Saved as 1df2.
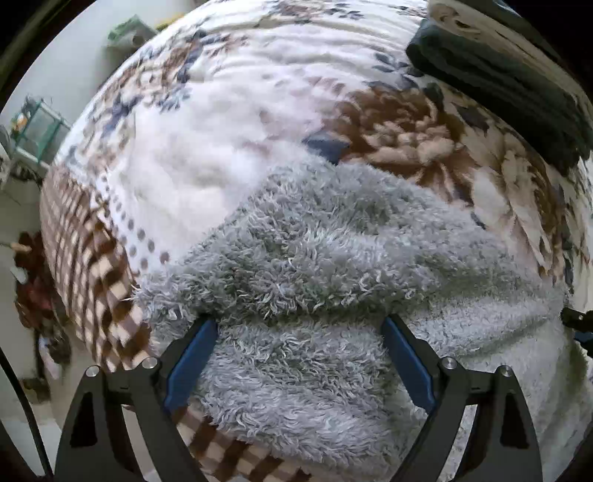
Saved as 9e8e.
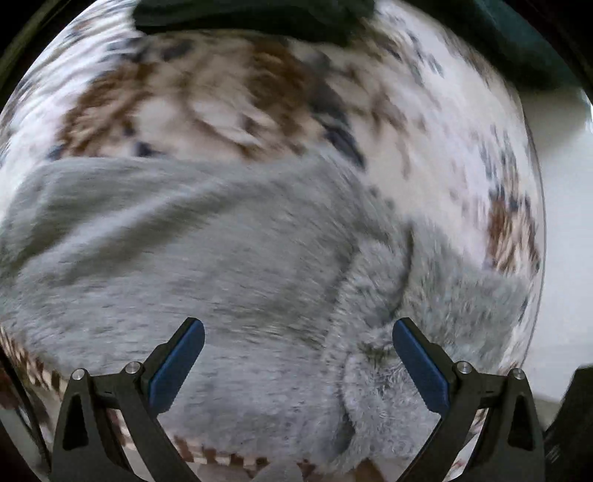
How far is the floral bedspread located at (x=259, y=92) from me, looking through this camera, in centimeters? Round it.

~18 centimeters

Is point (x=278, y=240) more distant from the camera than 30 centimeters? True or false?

false

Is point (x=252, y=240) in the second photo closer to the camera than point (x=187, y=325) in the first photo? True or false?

false

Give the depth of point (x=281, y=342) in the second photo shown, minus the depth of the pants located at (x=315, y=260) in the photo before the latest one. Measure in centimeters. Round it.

6 centimeters

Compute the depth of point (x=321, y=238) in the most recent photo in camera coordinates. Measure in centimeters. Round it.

~19 centimeters

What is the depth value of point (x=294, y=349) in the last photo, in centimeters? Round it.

~17 centimeters

